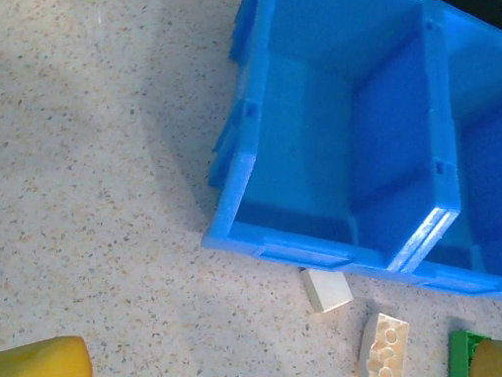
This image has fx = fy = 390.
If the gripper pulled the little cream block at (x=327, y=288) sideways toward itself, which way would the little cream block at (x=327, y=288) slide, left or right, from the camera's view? left
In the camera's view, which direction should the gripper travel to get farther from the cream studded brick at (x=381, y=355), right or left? left
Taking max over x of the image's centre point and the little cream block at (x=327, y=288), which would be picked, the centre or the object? the object
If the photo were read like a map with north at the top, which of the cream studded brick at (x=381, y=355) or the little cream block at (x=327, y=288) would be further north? the little cream block
